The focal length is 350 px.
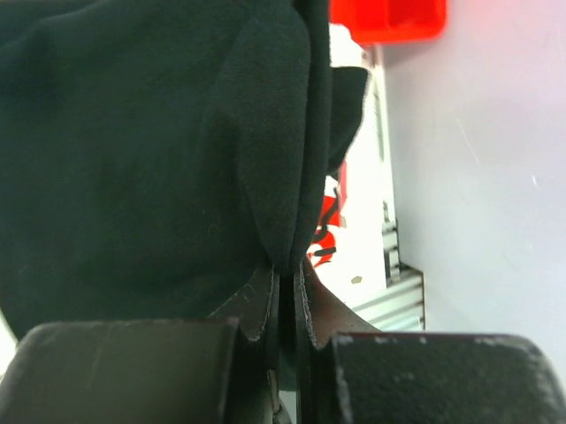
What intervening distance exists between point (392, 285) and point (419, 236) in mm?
81

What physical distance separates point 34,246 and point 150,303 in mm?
77

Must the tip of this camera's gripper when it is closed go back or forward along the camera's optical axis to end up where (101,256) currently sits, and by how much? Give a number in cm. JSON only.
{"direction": "forward", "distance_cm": 2.7}

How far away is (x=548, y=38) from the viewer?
0.287m

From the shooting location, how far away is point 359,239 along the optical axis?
1.529 feet

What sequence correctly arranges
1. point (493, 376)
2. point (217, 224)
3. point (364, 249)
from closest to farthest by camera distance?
point (493, 376) < point (217, 224) < point (364, 249)

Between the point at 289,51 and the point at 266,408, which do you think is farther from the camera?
the point at 289,51

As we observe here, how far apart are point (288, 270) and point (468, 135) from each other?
0.344 metres

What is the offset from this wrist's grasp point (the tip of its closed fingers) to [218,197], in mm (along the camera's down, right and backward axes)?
(-27, -30, -4)

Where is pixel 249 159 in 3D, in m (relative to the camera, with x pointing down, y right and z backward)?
(-0.021, -0.015, -0.128)

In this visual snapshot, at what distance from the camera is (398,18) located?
39.1 cm

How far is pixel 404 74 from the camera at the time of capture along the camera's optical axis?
0.439 meters

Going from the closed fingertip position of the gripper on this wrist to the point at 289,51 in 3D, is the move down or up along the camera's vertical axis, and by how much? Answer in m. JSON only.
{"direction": "up", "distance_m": 0.077}

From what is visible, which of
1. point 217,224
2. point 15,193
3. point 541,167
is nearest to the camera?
point 217,224

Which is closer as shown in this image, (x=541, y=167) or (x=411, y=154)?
(x=541, y=167)

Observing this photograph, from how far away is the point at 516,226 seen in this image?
355 mm

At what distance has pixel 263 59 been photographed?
5.01 inches

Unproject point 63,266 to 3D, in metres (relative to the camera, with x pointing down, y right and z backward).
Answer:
(0.026, -0.121, -0.183)

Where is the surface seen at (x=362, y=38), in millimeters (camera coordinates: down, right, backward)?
(-166, 67, -320)

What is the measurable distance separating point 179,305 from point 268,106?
104mm

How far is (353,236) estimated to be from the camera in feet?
1.512

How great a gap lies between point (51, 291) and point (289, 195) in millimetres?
151

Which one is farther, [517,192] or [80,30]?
[517,192]

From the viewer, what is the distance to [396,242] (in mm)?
515

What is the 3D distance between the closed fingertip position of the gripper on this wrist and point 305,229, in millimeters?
30

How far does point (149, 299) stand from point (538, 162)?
348 mm

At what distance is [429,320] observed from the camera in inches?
20.65
